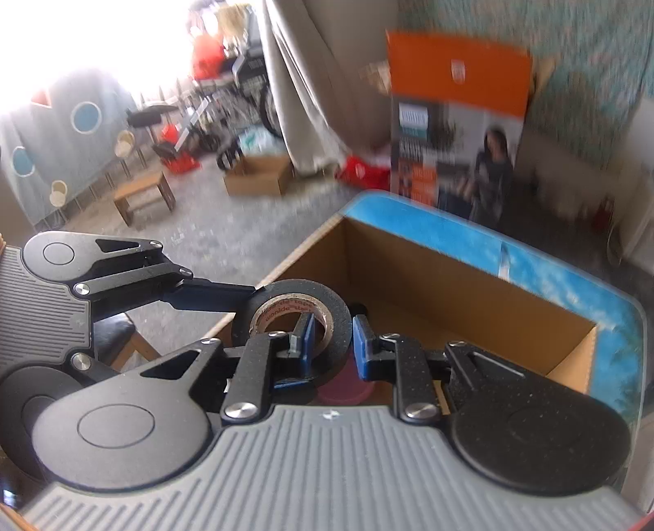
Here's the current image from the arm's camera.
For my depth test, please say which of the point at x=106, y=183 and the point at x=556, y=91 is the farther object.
The point at x=106, y=183

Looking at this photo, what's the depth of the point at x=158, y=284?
~0.146 metres

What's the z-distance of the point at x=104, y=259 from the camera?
~0.131 metres

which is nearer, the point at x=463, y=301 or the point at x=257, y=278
The point at x=463, y=301

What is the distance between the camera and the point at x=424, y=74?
~0.794 metres

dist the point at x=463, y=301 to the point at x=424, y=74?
~0.774 metres

